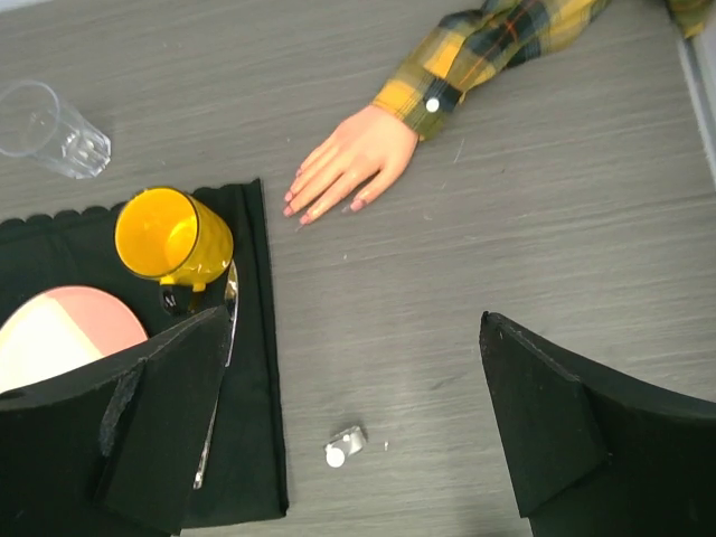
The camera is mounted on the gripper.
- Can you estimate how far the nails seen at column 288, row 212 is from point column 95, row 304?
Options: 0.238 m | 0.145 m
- 0.238 m
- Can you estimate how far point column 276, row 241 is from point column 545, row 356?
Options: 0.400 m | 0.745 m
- 0.400 m
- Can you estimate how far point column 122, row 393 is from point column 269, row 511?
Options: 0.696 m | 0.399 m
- 0.399 m
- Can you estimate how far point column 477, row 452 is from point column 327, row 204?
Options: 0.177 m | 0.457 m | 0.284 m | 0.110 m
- 0.284 m
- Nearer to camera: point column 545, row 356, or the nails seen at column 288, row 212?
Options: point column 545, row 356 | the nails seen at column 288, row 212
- point column 545, row 356
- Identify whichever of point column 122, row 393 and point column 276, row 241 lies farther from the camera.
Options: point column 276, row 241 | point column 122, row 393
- point column 276, row 241
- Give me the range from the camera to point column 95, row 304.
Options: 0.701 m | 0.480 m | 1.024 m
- 0.480 m
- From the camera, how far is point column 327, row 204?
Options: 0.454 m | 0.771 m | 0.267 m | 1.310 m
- 0.454 m
